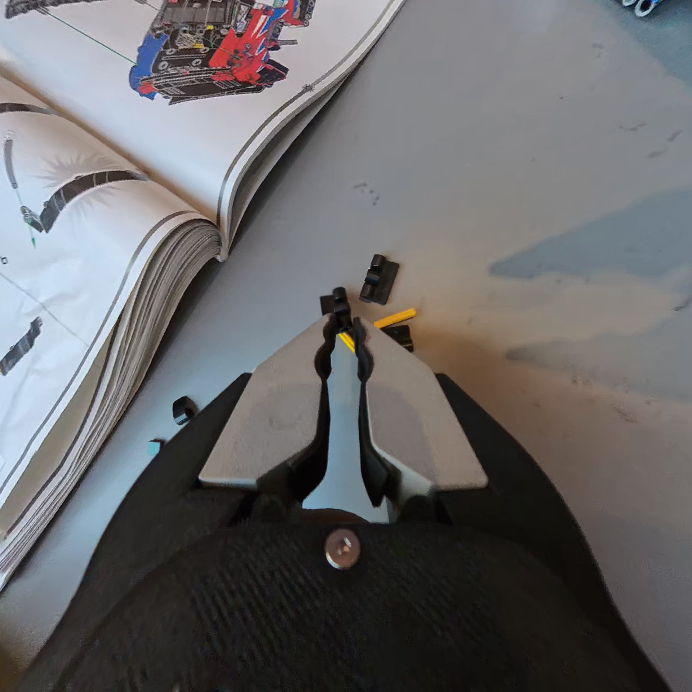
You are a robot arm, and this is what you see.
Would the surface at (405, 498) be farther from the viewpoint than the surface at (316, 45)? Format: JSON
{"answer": false}
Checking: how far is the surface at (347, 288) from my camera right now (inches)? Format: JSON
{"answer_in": 6.5}
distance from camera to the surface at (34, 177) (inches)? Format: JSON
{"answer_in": 5.3}
